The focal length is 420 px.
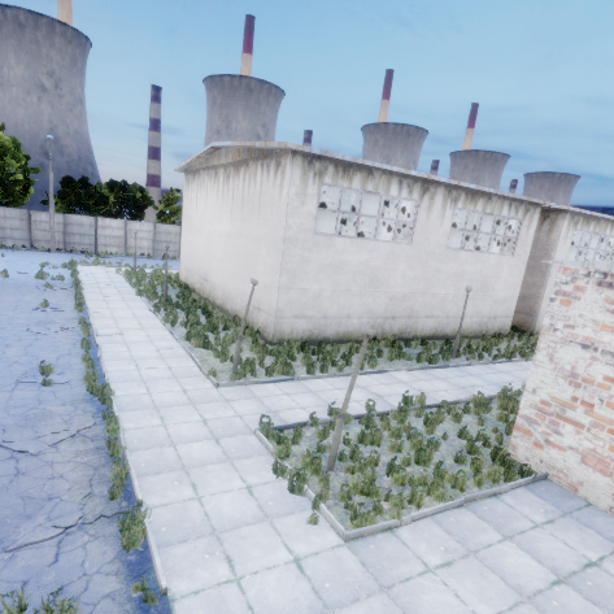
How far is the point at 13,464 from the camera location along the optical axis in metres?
7.74

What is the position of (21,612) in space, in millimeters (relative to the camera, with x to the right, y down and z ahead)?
(-3604, 3844, 4817)

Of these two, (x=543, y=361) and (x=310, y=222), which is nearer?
(x=543, y=361)

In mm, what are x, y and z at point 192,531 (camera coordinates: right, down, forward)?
(-1938, 3794, 6680)

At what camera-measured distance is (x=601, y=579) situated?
22.9ft

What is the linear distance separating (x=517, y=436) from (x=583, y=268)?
14.4 ft

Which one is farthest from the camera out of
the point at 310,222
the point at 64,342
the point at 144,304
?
the point at 144,304

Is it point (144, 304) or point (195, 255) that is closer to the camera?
point (144, 304)

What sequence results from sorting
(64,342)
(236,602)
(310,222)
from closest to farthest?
(236,602) < (64,342) < (310,222)

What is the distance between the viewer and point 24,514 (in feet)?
21.2

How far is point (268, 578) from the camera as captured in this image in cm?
597

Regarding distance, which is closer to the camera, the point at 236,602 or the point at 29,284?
the point at 236,602

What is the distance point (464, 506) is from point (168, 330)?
1408cm

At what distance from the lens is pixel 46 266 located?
102 feet

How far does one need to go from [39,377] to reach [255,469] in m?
7.60

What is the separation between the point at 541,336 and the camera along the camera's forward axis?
1032 centimetres

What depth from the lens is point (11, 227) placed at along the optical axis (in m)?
38.9

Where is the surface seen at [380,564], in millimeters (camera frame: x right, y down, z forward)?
(1199, 4213, 6586)

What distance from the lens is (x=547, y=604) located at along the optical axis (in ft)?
20.6

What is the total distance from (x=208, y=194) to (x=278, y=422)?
18.3 meters

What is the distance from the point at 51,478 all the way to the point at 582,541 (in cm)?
1019

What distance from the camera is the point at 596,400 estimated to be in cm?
927

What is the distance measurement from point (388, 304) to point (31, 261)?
95.3 feet
